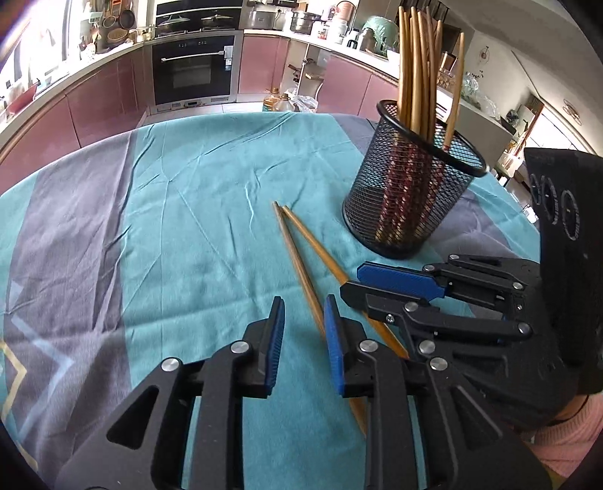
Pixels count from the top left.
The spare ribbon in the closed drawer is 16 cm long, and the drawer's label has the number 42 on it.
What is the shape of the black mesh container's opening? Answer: Round
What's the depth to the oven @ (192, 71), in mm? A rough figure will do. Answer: 1505
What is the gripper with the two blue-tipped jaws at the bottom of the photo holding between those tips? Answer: Nothing
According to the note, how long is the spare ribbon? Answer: The spare ribbon is 16 cm long.
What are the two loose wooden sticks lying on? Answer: The two loose sticks are lying on the cloth with teal and grey areas.
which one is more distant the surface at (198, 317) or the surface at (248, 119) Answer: surface at (248, 119)
